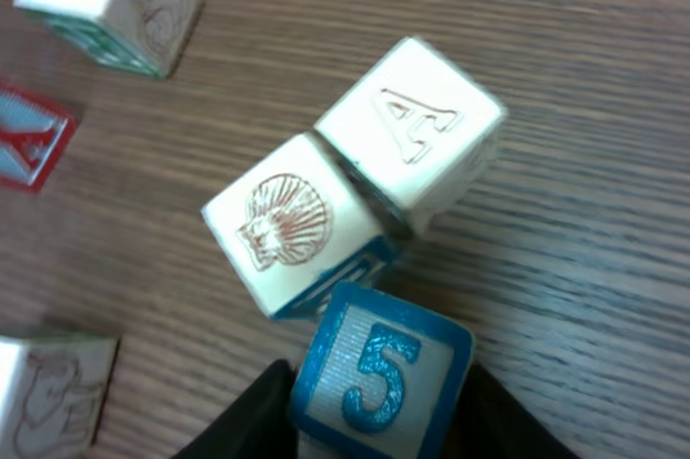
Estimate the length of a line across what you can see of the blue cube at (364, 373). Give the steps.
True size ≈ 2.9 cm
Edge pixels: (308, 353), (453, 406)
Size in pixels = √((453 - 308)² + (406 - 353)²) = 154 px
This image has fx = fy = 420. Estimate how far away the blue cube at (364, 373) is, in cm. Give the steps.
Distance from the camera = focal length · true size / size in pixels = 420 · 2.9 / 154 = 7.9 cm
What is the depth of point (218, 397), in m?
0.115
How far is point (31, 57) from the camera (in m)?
0.153
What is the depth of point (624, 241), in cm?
10.8
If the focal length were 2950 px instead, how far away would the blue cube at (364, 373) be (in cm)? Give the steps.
Distance from the camera = focal length · true size / size in pixels = 2950 · 2.9 / 154 = 55.6 cm
